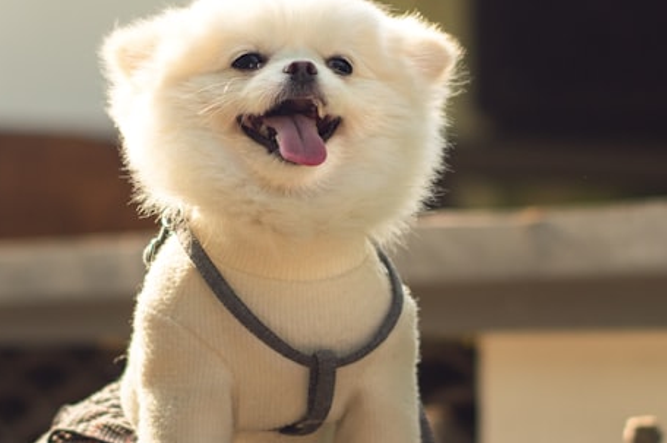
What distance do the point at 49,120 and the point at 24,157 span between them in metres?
0.61

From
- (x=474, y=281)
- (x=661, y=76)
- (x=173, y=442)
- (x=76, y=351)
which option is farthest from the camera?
(x=661, y=76)

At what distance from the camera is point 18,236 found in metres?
8.03

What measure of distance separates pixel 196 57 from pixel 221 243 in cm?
21

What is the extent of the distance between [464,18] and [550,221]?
5.22 m

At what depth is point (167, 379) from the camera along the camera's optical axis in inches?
79.6

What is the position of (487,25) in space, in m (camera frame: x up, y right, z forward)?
(0.86, 0.68, 8.23)

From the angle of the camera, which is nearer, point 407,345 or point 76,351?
point 407,345

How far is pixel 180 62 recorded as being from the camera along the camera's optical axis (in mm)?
2080

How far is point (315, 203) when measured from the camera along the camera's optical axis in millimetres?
2024

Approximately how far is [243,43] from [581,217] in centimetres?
123

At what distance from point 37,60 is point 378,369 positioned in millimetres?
6703

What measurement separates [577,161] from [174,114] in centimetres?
626

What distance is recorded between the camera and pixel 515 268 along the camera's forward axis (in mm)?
3280

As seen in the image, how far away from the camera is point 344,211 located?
80.6 inches

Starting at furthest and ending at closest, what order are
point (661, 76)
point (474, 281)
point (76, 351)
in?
point (661, 76)
point (76, 351)
point (474, 281)

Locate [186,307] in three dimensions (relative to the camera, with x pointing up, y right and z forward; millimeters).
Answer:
(-94, -160, 2034)

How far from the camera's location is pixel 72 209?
317 inches

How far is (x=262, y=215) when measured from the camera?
203cm

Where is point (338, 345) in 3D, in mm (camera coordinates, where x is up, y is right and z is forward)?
(-136, 6, 2051)

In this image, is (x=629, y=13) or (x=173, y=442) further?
(x=629, y=13)

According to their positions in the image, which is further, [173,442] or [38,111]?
[38,111]

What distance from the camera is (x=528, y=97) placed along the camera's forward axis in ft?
26.3
